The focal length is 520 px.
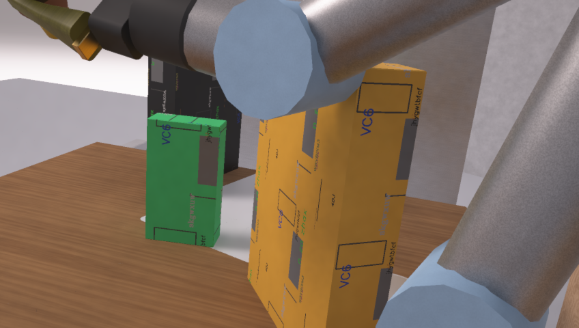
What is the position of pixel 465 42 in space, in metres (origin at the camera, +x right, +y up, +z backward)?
(0.392, 0.270, -1.155)

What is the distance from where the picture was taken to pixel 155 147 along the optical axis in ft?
2.181

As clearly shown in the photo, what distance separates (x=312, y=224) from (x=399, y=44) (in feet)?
0.681

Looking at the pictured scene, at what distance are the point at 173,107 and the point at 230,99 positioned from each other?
0.510m

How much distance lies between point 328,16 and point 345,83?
0.065 metres

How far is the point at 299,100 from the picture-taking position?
30.8 centimetres

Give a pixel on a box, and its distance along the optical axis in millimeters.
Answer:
(334, 203), 411 millimeters

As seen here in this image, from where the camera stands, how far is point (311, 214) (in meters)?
0.452

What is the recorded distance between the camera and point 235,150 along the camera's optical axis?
1.015m

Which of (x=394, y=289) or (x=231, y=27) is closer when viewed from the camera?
(x=231, y=27)

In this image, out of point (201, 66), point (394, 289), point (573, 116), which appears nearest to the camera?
point (573, 116)

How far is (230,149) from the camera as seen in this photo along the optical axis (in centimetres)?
99.6

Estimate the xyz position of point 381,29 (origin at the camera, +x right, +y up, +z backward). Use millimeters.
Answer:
(49, 72, -279)

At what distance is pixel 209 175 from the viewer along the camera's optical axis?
0.669 metres

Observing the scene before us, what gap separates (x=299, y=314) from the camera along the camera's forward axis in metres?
0.483

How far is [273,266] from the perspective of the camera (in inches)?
21.43

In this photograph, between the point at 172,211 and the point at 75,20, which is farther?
the point at 172,211

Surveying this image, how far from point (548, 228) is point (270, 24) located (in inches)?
7.32
